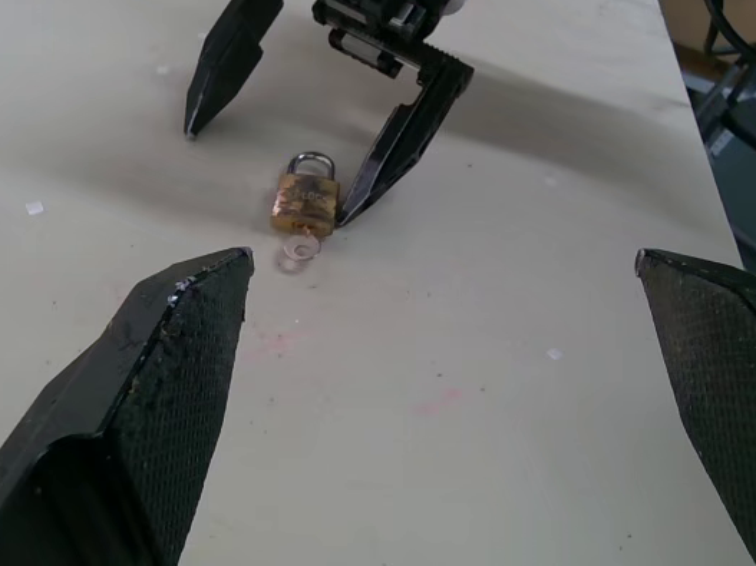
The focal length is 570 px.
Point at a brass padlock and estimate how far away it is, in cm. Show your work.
Position in the image: (309, 197)
Edge pixels: (278, 189), (338, 198)
Size in pixels = √((338 - 278)² + (198 - 189)²) = 61 px
Actual size ≈ 2.3 cm
Depth = focal length × actual size / size in pixels = 570 × 2.3 / 61 = 21.5 cm
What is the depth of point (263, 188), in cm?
22.6
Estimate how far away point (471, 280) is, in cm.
21.6
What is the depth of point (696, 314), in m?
0.083
